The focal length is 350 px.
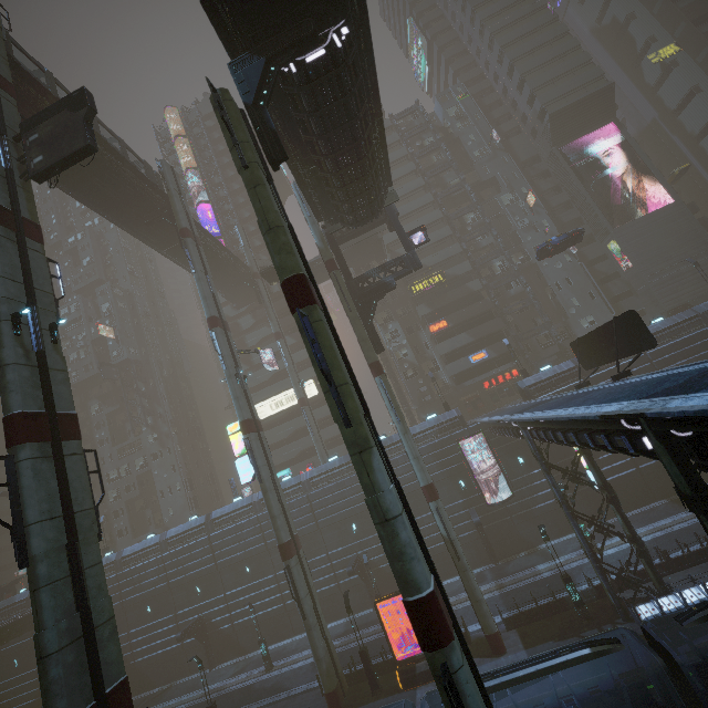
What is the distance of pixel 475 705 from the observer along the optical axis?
778cm

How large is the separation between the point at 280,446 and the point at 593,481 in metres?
40.5

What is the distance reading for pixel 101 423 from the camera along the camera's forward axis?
198 ft

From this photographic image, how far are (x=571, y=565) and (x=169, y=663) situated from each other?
133 ft

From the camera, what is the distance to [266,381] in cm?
5338

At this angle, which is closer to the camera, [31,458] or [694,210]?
[31,458]

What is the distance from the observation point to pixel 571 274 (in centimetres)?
4834

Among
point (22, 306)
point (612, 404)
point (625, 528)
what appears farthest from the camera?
point (625, 528)

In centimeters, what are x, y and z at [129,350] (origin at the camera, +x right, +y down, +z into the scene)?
(-3783, -65, 5978)

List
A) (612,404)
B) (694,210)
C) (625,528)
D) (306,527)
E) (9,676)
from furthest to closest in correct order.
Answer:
1. (694,210)
2. (9,676)
3. (306,527)
4. (625,528)
5. (612,404)

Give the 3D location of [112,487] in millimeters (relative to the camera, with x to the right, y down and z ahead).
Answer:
(-39390, 21723, 57688)

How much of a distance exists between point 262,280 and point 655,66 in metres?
76.3

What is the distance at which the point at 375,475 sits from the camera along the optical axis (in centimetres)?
909

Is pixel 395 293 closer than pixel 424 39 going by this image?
Yes

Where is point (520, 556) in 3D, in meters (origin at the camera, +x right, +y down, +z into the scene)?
(14.92, 18.19, 31.72)

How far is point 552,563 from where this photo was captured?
93.2 feet

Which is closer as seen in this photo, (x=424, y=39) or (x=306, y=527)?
(x=306, y=527)

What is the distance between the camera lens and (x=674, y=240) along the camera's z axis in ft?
148

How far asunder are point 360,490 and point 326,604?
11.3 metres

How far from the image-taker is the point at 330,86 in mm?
14945

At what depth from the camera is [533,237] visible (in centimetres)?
5034

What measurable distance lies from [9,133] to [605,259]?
6136 cm

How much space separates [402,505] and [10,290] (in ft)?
52.4
